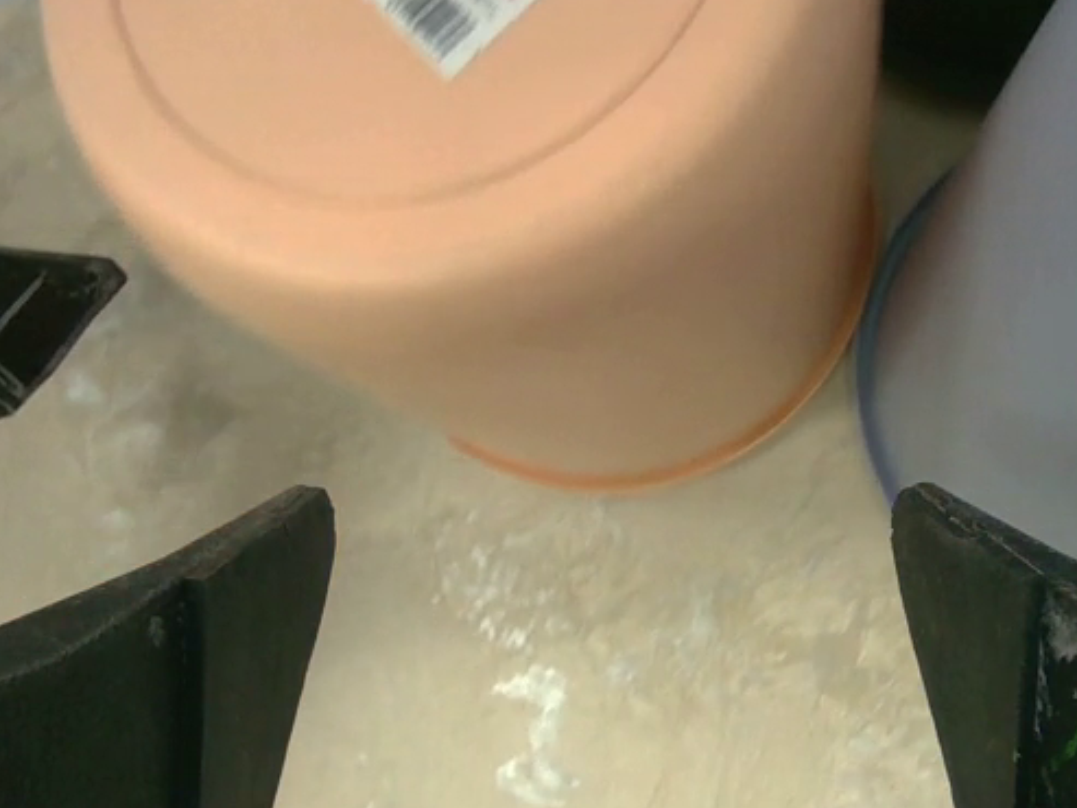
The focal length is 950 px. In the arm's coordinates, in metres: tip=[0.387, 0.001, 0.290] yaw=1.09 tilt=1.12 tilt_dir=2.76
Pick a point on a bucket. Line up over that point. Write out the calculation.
Bucket: at (464, 94)
Going straight down, the gripper lands at: (741, 569)
Error right in the picture ≈ -0.035 m
Error up in the picture ≈ 0.087 m
Picture right, in the arm's axes = (cos(yaw), sin(yaw)) = (cos(1.09), sin(1.09)) = (0.462, 0.887)
Picture up, in the arm's axes = (-sin(yaw), cos(yaw)) = (-0.887, 0.462)
Move = error right × picture right + error up × picture up = -0.035 × (0.462, 0.887) + 0.087 × (-0.887, 0.462) = (-0.093, 0.009) m
New position = tip + move = (0.387, 0.001) + (-0.093, 0.009) = (0.294, 0.010) m
Length of the move = √((-0.093)² + 0.009²) = 0.093 m
Lined up before moving (within 0.02 m)? 0.093 ≥ 0.02, so no
